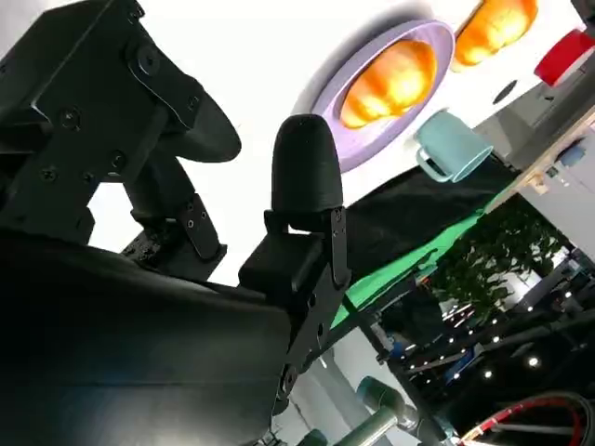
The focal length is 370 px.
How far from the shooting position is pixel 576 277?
14.589 feet

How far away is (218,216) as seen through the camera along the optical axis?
386mm

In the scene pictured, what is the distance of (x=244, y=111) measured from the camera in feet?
0.932

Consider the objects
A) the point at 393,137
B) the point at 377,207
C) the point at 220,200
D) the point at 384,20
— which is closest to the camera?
the point at 384,20

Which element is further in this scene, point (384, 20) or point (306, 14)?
point (384, 20)

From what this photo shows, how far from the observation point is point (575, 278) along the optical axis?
4455mm

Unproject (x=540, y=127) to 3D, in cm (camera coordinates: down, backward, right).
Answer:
(-49.4, -180.0, 121.2)

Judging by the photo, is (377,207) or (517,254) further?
(517,254)

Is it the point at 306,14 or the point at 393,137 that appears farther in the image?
the point at 393,137

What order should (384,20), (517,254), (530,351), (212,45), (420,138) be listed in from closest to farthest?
(212,45) < (384,20) < (420,138) < (517,254) < (530,351)

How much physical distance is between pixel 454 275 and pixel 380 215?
3.759 metres

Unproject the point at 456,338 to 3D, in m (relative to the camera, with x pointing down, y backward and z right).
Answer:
(1.563, -5.030, 2.198)

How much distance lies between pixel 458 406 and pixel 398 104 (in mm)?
6023

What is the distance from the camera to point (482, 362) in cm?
509.5

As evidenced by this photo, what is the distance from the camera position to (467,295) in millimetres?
4280

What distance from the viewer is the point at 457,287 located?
14.093ft

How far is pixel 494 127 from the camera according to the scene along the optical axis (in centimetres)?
192.7

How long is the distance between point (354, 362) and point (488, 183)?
109.4cm

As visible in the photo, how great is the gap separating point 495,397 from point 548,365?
0.820 metres

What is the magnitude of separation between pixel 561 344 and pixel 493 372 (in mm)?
942

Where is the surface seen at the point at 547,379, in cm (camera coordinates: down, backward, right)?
(196.0, -459.8, 318.3)

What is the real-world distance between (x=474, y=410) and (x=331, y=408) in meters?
4.259

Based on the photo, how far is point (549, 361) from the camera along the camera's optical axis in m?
4.598
